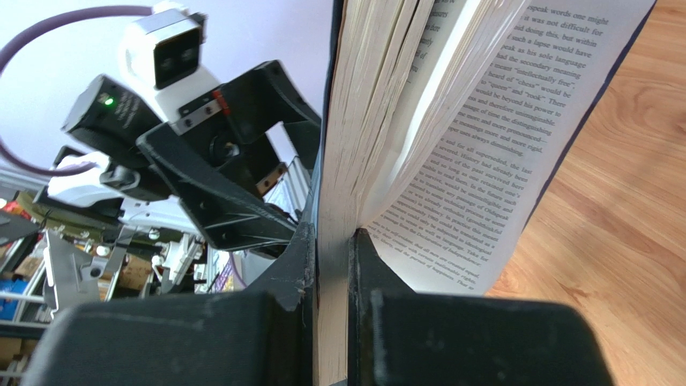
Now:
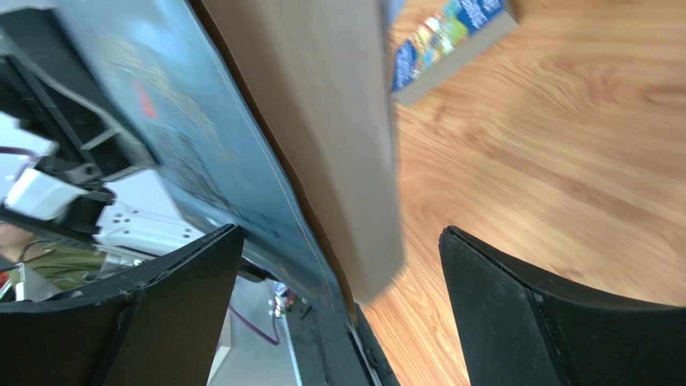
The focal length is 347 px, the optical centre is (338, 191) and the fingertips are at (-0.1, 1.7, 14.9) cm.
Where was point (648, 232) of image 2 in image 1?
[659, 267]
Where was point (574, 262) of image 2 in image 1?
[582, 284]
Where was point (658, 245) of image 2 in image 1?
[666, 280]
